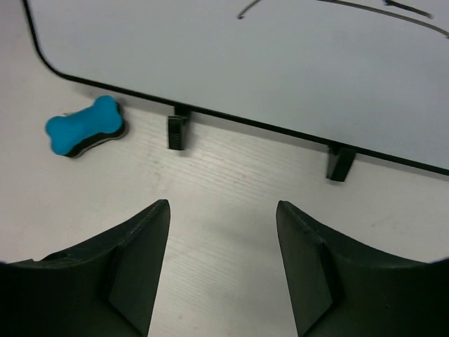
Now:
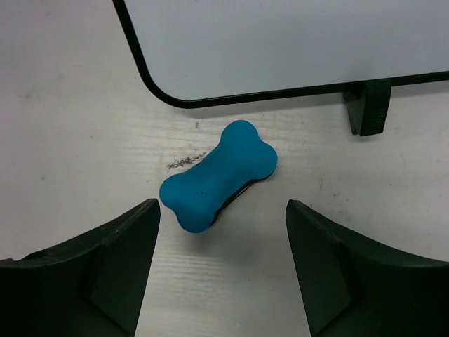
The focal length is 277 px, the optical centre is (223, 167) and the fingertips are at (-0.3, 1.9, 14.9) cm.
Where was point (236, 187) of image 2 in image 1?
[91, 133]
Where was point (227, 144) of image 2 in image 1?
[95, 107]
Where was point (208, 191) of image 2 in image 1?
[75, 131]
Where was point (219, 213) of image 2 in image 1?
[81, 149]
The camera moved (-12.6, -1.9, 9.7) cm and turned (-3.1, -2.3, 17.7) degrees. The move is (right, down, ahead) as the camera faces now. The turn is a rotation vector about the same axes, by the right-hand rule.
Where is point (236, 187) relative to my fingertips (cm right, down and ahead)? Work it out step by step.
In image 1: (91, 133)
Lens distortion: small
Without the rotation = (91, 133) rotated by (3.1, 2.3, -17.7) degrees = (97, 158)
Shift in x = 97 − 236 = -139 px
Pixels from centre = 97 − 223 = -126 px
Depth = (focal length × move right − pixels from centre × move ahead) / shift = (277 × (-12.6) − (-126) × 9.7) / (-139) = (-3490.2 − (-1222.2)) / (-139) = -2268 / (-139) = 16.3 cm
Right of the camera = (x − centre x) × depth / focal length = (236 − 223) × 16.3 / 277 = 0.8 cm
Down from the camera = (y − centre y) × depth / focal length = (187 − 167) × 16.3 / 277 = 1.2 cm
From the fingertips = (right, down, depth) − fingertips = (0.8, 1.2, 16.3) − (-0.3, 1.9, 14.9) = (1.1, -0.7, 1.4) cm
Between the fingers? maybe
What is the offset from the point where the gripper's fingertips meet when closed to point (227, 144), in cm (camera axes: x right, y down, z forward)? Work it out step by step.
In image 1: (95, 107)
Lens distortion: small
Without the rotation = (95, 107) rotated by (3.1, 2.3, -17.7) degrees = (93, 133)
Shift in x = 93 − 227 = -134 px
Pixels from centre = 93 − 223 = -130 px
Depth = (focal length × move right − pixels from centre × move ahead) / shift = (277 × (-12.6) − (-130) × 9.7) / (-134) = (-3490.2 − (-1261)) / (-134) = -2229.2 / (-134) = 16.6 cm
Right of the camera = (x − centre x) × depth / focal length = (227 − 223) × 16.6 / 277 = 0.2 cm
Down from the camera = (y − centre y) × depth / focal length = (144 − 167) × 16.6 / 277 = -1.4 cm
From the fingertips = (right, down, depth) − fingertips = (0.2, -1.4, 16.6) − (-0.3, 1.9, 14.9) = (0.5, -3.3, 1.7) cm
Between the fingers? no
